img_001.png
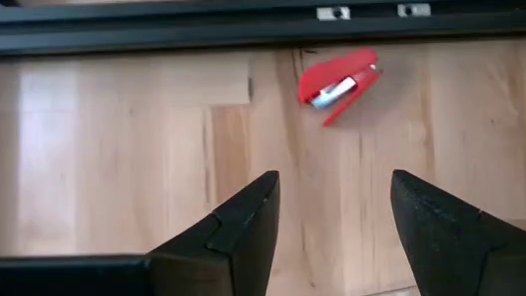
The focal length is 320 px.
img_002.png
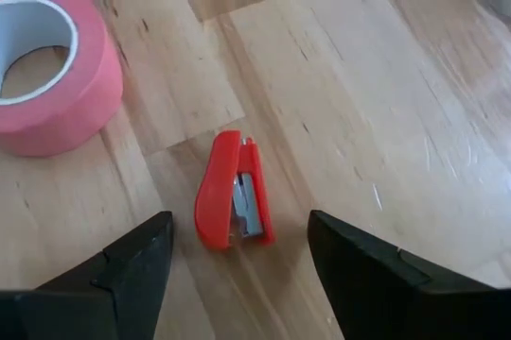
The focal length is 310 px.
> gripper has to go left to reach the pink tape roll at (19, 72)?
Yep.
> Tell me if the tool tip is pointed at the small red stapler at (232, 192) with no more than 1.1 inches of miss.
Yep.
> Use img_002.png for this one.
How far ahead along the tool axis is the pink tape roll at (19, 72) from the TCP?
Approximately 1.6 inches.
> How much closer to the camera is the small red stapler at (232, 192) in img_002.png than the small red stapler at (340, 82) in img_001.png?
1.7 inches.
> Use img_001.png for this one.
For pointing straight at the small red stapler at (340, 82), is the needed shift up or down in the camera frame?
Up.
